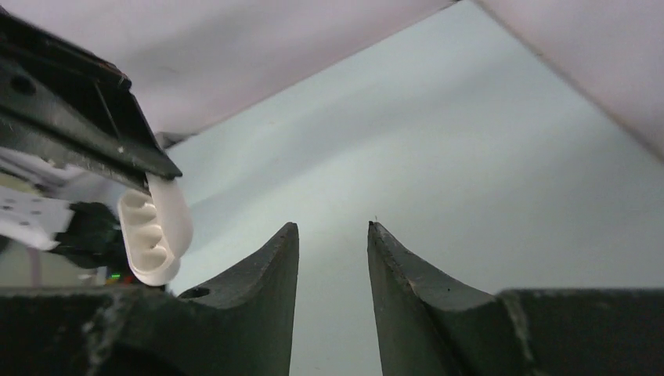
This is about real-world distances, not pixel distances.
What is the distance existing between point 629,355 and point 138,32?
743mm

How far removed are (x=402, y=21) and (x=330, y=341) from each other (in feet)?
2.142

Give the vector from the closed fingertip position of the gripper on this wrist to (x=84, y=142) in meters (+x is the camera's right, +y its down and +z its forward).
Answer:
(-0.133, -0.042, 0.028)

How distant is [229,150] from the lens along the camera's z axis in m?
0.668

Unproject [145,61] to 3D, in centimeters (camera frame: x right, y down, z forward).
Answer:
(-36.4, -24.5, 64.0)

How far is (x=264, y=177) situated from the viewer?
602mm

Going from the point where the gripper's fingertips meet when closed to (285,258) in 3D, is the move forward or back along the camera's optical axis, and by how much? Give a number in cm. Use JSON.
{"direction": "back", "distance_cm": 4.7}

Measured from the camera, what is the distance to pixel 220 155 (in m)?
0.671

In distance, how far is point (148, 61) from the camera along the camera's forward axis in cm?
64.2

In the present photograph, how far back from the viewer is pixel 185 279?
1.804 feet

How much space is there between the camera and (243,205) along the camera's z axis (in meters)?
0.586

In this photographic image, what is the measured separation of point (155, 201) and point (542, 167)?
18.19 inches

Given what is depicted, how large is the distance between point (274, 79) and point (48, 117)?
616 mm

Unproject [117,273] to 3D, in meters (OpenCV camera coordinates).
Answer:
(-0.366, 0.142, 0.561)

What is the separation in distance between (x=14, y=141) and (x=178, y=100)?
0.606m

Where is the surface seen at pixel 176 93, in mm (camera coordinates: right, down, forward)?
(-337, -204, 713)

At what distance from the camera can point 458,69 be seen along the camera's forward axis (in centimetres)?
58.0

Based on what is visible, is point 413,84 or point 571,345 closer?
point 571,345

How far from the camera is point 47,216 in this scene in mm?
456

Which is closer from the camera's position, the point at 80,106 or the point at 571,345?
the point at 571,345

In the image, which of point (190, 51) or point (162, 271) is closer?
point (162, 271)

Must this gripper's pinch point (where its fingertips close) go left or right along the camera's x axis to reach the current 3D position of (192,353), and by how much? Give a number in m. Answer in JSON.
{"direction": "left", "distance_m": 0.018}

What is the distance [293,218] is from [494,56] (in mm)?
434

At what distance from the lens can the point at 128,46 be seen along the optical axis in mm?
611

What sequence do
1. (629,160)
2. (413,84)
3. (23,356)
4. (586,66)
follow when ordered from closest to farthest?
(23,356) → (629,160) → (586,66) → (413,84)

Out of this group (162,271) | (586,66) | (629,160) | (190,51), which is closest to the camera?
(162,271)

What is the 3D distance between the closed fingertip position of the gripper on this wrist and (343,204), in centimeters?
37.2
